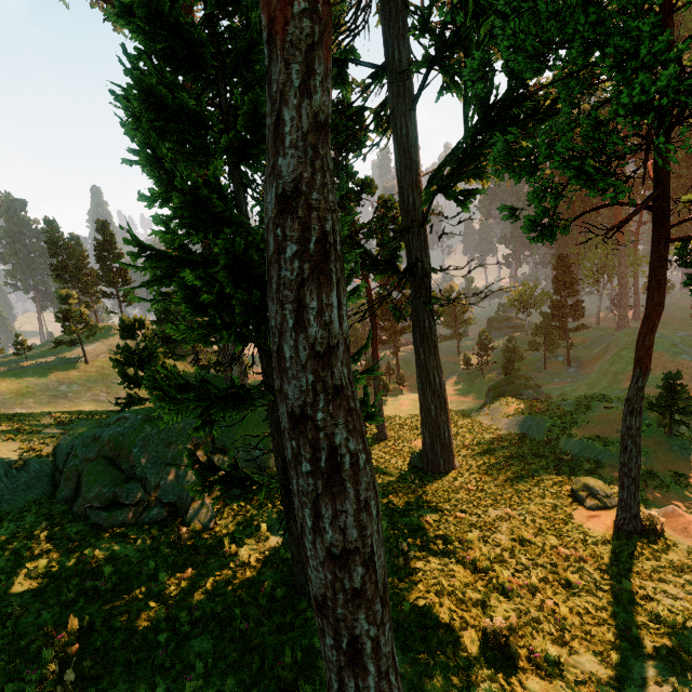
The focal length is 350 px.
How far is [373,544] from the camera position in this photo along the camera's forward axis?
3.71 m

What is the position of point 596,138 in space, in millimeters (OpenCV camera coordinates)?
(6613, -5470, 9141)

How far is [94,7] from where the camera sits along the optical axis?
27.6 meters

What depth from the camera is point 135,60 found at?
643 cm

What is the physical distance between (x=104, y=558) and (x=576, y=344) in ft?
214

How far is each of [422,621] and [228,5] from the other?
513 inches

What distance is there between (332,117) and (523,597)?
24095mm

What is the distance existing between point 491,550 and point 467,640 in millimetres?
4434

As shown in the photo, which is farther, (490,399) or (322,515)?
(490,399)

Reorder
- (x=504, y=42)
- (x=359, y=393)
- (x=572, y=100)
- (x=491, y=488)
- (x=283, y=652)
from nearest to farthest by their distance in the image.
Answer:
(x=283, y=652), (x=504, y=42), (x=572, y=100), (x=491, y=488), (x=359, y=393)

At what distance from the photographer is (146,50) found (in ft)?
20.1

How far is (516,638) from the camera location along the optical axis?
650cm

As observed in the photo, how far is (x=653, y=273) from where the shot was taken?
1059cm

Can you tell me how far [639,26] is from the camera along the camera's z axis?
6887mm

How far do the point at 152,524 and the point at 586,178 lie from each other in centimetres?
1666

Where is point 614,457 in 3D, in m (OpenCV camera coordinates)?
(13.74, 5.72, 17.69)

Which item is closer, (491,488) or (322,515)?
(322,515)

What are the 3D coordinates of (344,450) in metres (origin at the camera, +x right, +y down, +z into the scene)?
(-0.02, 1.06, 3.52)

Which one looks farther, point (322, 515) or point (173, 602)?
point (173, 602)

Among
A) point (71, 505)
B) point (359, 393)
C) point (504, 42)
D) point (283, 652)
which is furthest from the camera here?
point (359, 393)

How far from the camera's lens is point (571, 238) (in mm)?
69500

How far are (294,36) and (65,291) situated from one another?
155 ft

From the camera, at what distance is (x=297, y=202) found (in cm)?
320
